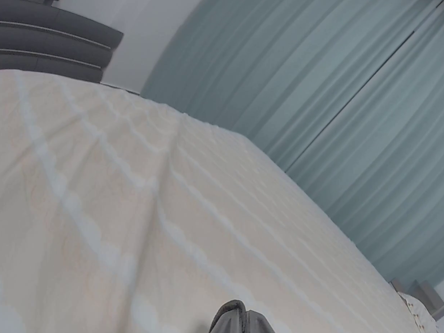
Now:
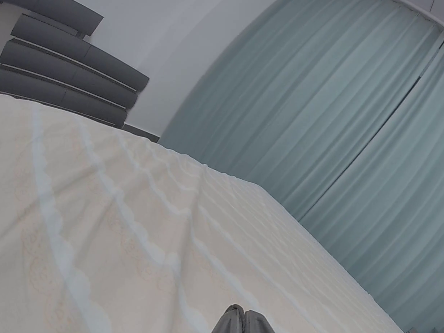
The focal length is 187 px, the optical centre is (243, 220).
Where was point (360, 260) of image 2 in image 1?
[344, 207]
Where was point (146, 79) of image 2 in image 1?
[120, 34]
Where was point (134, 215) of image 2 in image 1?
[117, 152]
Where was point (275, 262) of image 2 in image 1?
[254, 197]
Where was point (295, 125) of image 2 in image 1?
[280, 73]
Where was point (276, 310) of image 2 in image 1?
[251, 233]
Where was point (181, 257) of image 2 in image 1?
[161, 183]
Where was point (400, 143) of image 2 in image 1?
[389, 94]
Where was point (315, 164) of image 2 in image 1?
[301, 112]
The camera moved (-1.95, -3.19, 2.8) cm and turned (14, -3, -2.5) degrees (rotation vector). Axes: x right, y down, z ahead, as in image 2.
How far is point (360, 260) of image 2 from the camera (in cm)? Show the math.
Same point in image 1: (344, 207)
Lens distortion: too large to triangulate
Depth by eye ≈ 117.3 cm
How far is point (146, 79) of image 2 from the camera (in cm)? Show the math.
Same point in image 1: (120, 34)
Lens distortion: too large to triangulate
Depth by eye ≈ 128.6 cm
